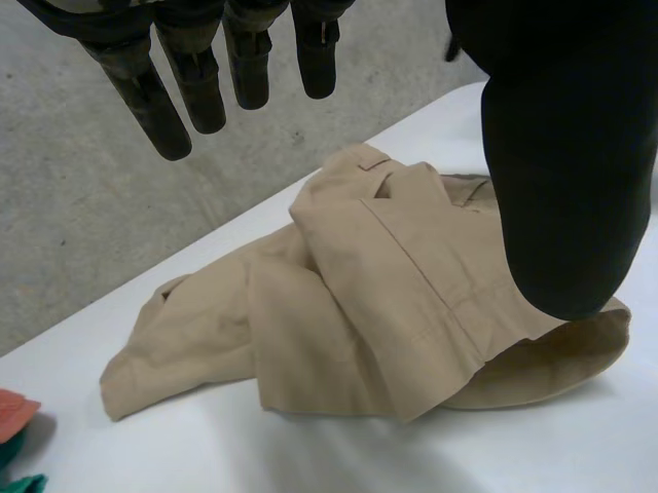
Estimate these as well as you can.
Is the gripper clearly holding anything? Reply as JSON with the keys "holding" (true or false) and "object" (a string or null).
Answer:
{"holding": false, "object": null}
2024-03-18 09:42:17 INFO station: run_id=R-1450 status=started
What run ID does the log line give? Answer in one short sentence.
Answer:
The run ID is R-1450.
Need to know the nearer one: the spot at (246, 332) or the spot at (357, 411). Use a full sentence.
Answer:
Depth-wise, of the spot at (246, 332) and the spot at (357, 411), the nearer is the spot at (357, 411).
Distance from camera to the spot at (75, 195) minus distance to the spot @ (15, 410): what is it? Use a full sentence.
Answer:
Relative to the camera, the spot at (75, 195) is deeper than the spot @ (15, 410) by 27.1 centimetres.
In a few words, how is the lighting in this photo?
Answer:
Bright, with soft shadows
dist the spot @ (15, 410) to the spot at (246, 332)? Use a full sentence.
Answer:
distance from the spot @ (15, 410) to the spot at (246, 332) is roughly 18.7 centimetres
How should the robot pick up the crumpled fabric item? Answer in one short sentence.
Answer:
Pinch a raised fold of the fabric and lift it slowly.
